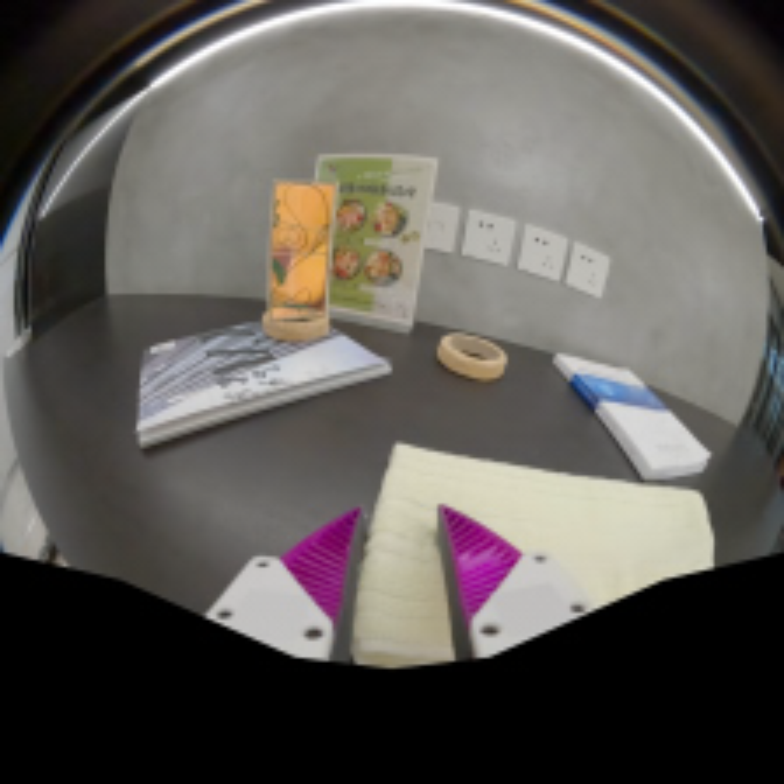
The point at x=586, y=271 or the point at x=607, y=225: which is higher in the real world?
the point at x=607, y=225
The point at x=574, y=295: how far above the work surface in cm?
13.1 centimetres
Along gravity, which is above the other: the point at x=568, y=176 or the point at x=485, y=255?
the point at x=568, y=176
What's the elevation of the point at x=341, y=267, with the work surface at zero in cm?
9.4 centimetres
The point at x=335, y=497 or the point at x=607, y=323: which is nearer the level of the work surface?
the point at x=335, y=497
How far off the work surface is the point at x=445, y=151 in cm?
34.3 centimetres
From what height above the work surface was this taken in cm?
18.2 centimetres
